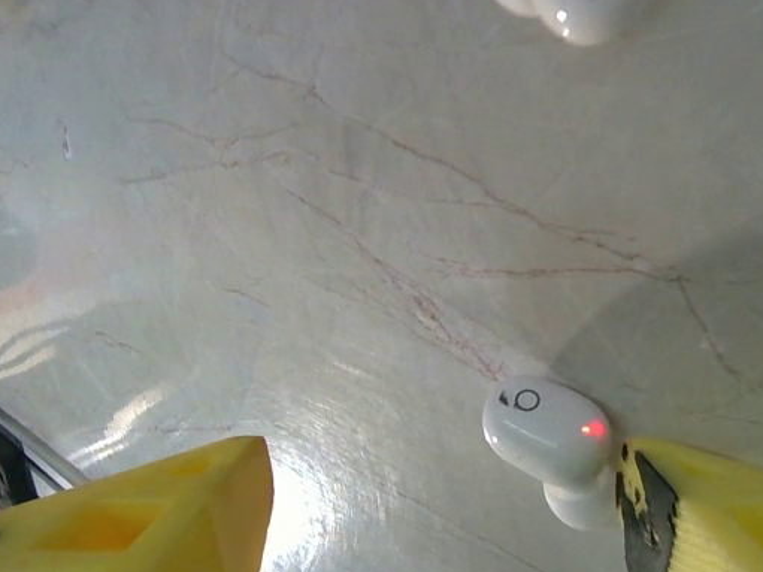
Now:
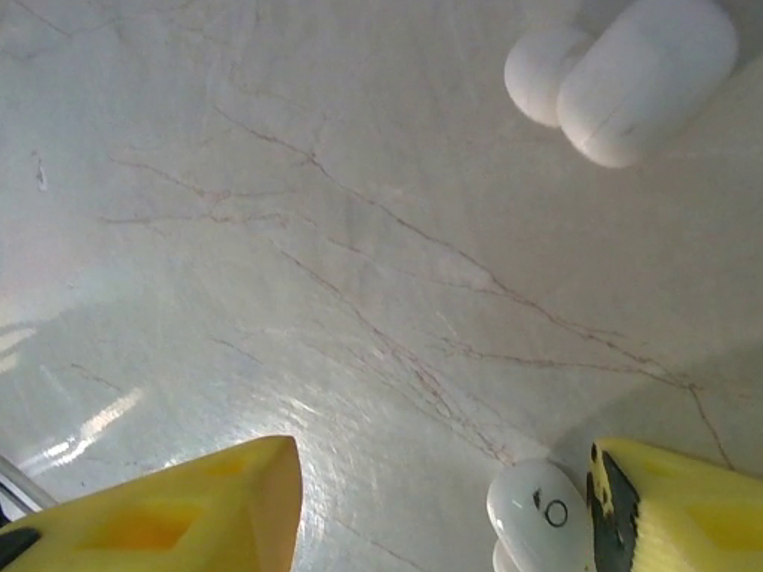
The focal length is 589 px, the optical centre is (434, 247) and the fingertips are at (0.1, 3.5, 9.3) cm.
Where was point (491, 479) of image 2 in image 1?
[488, 397]
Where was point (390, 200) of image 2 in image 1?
[385, 123]
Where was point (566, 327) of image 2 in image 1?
[556, 232]
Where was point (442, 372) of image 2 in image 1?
[440, 295]
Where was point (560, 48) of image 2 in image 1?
out of view
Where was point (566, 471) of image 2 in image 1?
[563, 386]
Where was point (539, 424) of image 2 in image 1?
[534, 338]
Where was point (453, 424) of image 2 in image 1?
[451, 348]
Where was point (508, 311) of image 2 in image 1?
[500, 222]
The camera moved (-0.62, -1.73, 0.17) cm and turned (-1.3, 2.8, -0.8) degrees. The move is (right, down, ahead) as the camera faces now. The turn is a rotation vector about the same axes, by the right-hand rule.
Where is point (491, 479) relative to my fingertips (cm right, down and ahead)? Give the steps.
Match in image 1: (488, 397)
Lens distortion: small
With the camera's turn undone = (488, 397) rotated by (1.3, -2.8, 0.8) degrees = (457, 383)
Disparity in y = 383 − 479 = -96 px
Pixels from centre = 383 − 247 = 136 px
Depth = (focal length × move down − pixels from centre × move ahead) / disparity = (589 × (-1.73) − 136 × 0.17) / (-96) = (-1018.97 − 23.12) / (-96) = -1042.09 / (-96) = 10.9 cm
Right of the camera = (x − centre x) × depth / focal length = (491 − 434) × 10.9 / 589 = 1.1 cm
Down from the camera = (y − centre y) × depth / focal length = (479 − 247) × 10.9 / 589 = 4.3 cm
From the fingertips = (right, down, depth) − fingertips = (1.1, 4.3, 10.9) − (0.1, 3.5, 9.3) = (1.0, 0.8, 1.6) cm
Would closing now pinch that exact spot? maybe
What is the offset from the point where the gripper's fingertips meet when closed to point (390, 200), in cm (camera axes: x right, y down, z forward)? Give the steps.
Match in image 1: (385, 123)
Lens distortion: small
With the camera's turn undone = (385, 123) rotated by (1.3, -2.8, 0.8) degrees = (357, 107)
Disparity in y = 107 − 200 = -93 px
Pixels from centre = 107 − 247 = -140 px
Depth = (focal length × move down − pixels from centre × move ahead) / disparity = (589 × (-1.73) − (-140) × 0.17) / (-93) = (-1018.97 − (-23.8)) / (-93) = -995.17 / (-93) = 10.7 cm
Right of the camera = (x − centre x) × depth / focal length = (390 − 434) × 10.7 / 589 = -0.8 cm
Down from the camera = (y − centre y) × depth / focal length = (200 − 247) × 10.7 / 589 = -0.9 cm
From the fingertips = (right, down, depth) − fingertips = (-0.8, -0.9, 10.7) − (0.1, 3.5, 9.3) = (-0.9, -4.4, 1.4) cm
Would closing now pinch that exact spot? no
